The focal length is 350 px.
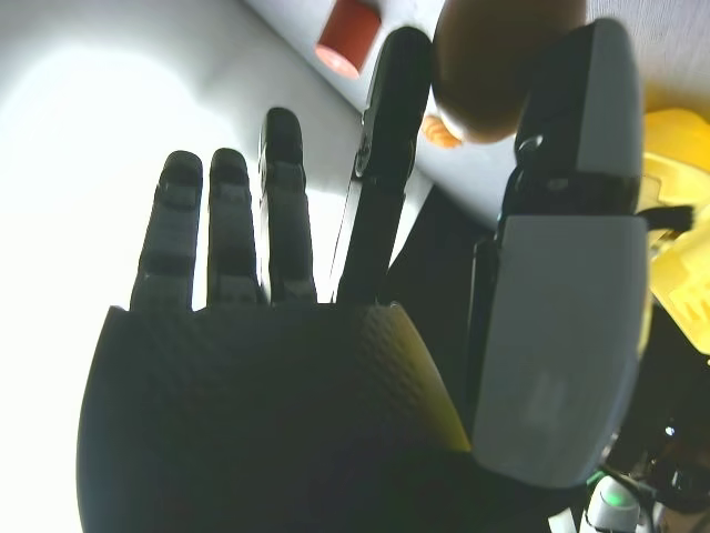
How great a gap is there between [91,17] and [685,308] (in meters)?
0.491

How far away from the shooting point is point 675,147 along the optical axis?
131 millimetres

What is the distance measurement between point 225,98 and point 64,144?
132mm

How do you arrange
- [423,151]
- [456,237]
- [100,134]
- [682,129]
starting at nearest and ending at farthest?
[682,129] < [100,134] < [423,151] < [456,237]

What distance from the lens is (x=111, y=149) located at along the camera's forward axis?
271mm

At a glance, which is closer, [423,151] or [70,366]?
[70,366]

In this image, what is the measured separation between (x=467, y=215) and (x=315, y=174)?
1.366ft

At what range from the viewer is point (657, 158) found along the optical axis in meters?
0.134

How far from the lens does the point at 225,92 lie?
311 millimetres

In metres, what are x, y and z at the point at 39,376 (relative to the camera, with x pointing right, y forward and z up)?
(-0.275, 0.290, -0.086)

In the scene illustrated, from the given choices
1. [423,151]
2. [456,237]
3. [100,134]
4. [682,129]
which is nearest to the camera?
[682,129]

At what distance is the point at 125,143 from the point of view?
27.6 centimetres

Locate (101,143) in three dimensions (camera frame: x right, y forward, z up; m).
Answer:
(-0.201, 0.266, 0.104)

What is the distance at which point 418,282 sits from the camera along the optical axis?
0.717m

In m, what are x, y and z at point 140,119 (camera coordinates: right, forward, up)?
(-0.176, 0.276, 0.127)

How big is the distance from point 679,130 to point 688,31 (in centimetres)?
4.0

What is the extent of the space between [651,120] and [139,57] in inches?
13.13

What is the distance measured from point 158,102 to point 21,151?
0.102m

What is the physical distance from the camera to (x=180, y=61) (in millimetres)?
280

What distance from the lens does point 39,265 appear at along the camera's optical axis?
0.267 m

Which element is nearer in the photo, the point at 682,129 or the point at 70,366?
the point at 682,129

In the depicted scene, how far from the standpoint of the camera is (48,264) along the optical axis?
27.0 centimetres
